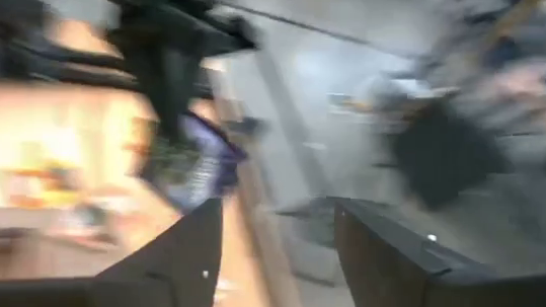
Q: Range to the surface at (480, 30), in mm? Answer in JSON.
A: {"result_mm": 2610}
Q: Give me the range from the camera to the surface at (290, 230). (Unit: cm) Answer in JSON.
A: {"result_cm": 166}
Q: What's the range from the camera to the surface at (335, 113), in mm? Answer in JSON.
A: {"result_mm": 2553}
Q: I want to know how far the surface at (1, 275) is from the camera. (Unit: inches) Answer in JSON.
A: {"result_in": 14}
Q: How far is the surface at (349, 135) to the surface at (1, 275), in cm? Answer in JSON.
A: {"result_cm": 231}
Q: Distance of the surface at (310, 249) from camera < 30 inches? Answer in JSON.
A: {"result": false}
